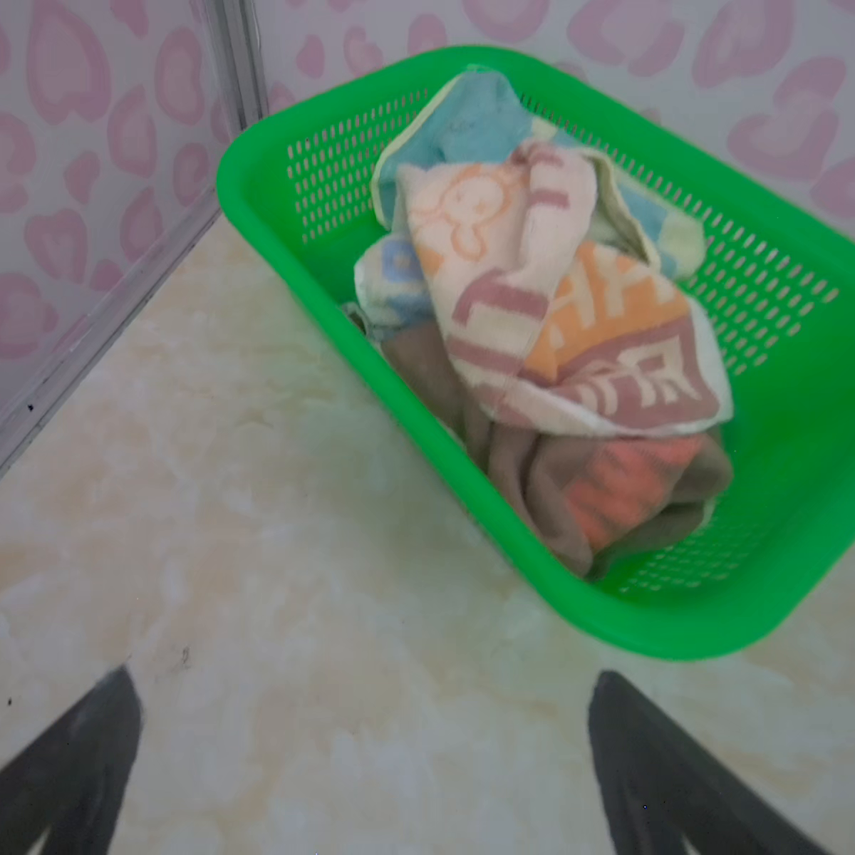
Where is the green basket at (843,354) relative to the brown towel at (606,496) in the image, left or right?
right
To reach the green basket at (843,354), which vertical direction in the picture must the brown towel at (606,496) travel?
up
